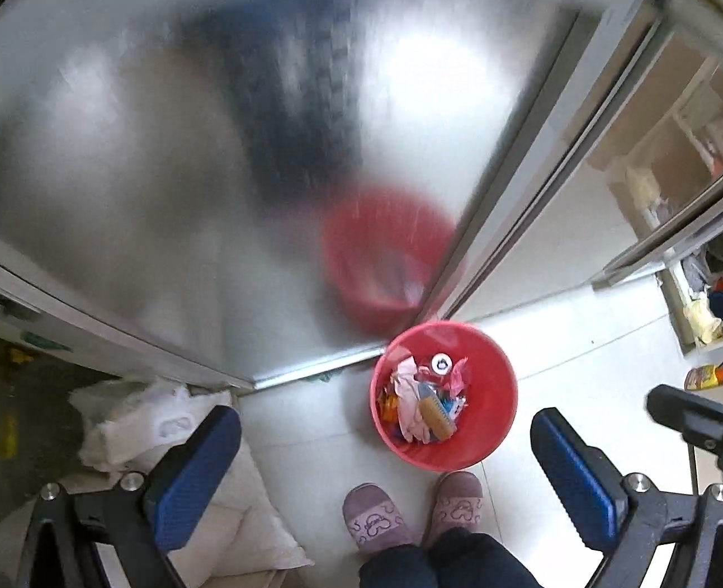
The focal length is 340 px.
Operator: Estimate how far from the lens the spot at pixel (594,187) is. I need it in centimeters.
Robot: Roughly 23.2 centimeters.
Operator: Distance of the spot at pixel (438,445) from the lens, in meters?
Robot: Roughly 0.534 meters.
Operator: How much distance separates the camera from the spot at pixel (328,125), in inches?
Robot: Roughly 4.8 inches.
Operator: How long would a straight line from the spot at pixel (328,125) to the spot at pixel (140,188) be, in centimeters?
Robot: Roughly 8.1 centimeters.
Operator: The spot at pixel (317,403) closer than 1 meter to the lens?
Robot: Yes.
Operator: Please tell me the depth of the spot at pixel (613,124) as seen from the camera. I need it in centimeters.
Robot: Roughly 15.2 centimeters.
